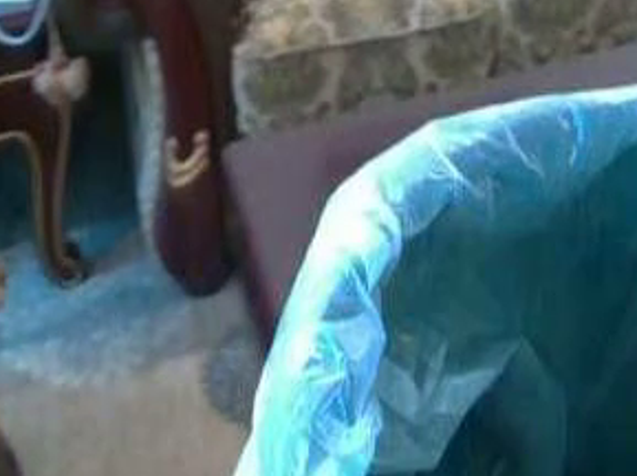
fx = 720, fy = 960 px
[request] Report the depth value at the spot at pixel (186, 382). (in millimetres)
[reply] The depth is 1368 mm.
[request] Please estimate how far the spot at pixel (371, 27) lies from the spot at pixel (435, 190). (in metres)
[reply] About 1.206 m.
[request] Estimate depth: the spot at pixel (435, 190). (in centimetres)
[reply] I'd say 20.2 cm.
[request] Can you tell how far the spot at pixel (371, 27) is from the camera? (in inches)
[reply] It's about 54.0 in away.
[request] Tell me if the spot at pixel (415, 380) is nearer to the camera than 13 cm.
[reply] no
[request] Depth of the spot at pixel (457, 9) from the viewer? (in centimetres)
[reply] 141.3 cm.
